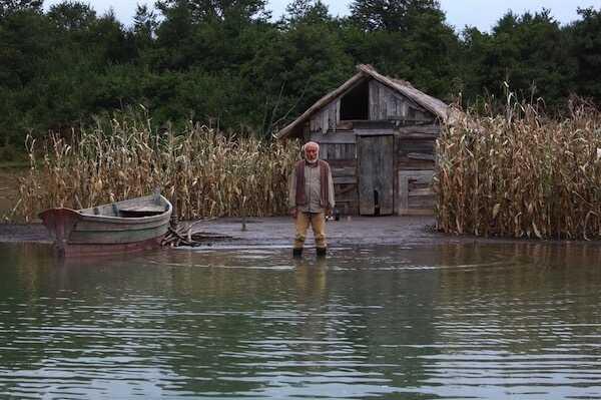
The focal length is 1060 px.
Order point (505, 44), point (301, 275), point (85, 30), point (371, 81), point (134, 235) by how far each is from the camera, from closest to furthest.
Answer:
point (301, 275) < point (134, 235) < point (371, 81) < point (505, 44) < point (85, 30)

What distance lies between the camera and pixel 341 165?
85.2 ft

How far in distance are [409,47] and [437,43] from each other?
1.44 metres

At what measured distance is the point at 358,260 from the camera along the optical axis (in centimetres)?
1548

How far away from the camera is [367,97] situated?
27188mm

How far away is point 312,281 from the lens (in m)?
12.9

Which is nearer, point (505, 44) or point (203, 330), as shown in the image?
point (203, 330)

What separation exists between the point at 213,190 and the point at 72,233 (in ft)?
26.6

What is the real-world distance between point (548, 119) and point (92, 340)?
41.6ft

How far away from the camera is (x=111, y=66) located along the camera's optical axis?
141ft

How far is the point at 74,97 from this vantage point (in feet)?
129

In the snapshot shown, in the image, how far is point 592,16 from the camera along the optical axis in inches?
1350

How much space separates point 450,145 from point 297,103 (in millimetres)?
15520

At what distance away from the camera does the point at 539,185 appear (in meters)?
18.3

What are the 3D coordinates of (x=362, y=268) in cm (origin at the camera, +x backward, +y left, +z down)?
(-1437, -83, 92)

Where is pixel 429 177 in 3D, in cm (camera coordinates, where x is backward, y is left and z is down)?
(-2520, -305, -52)

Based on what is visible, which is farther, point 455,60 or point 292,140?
point 455,60

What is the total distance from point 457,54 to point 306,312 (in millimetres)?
30957

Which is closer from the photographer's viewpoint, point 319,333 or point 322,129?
point 319,333

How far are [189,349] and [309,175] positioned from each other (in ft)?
24.1

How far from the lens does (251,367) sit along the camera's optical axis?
24.8 ft

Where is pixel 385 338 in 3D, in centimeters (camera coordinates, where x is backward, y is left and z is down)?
(-876, -70, 114)

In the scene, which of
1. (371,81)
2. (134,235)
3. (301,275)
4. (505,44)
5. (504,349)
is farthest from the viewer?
(505,44)
